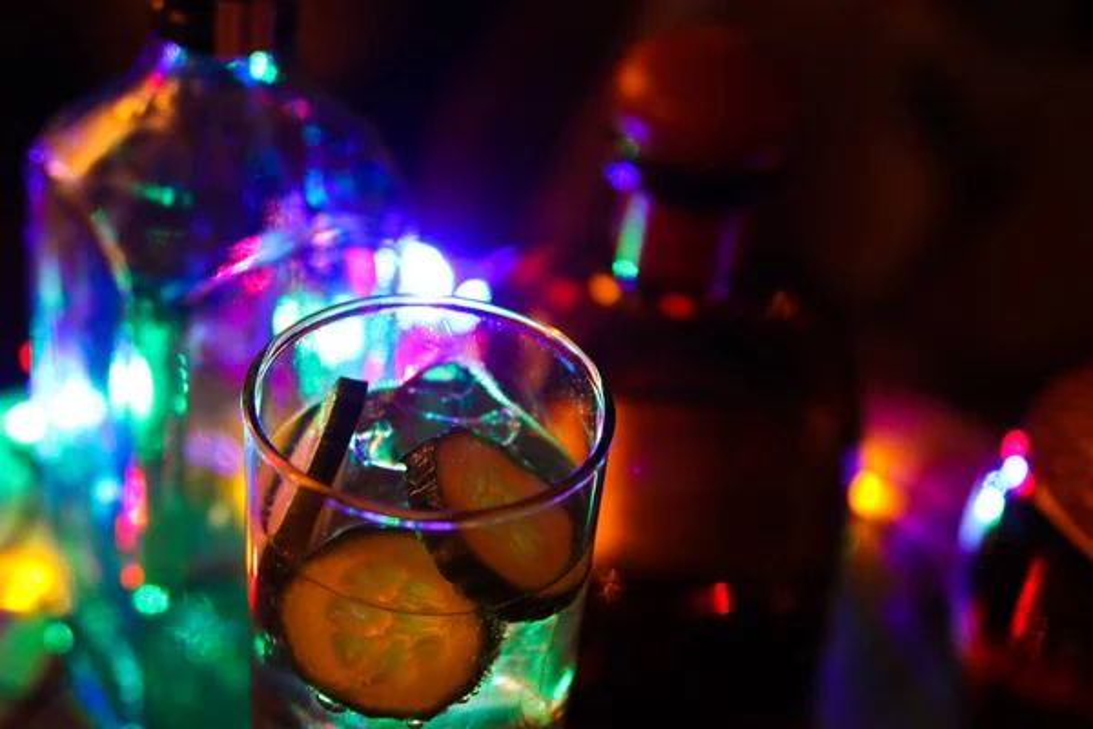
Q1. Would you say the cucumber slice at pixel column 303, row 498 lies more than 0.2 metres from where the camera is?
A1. Yes.

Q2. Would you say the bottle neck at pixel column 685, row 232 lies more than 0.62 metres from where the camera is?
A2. No.

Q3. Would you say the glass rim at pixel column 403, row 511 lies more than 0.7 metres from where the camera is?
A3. No.

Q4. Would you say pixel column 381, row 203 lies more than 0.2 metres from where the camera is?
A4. Yes.

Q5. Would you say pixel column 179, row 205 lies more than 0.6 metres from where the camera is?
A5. No.

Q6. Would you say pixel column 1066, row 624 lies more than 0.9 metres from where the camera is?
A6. No.

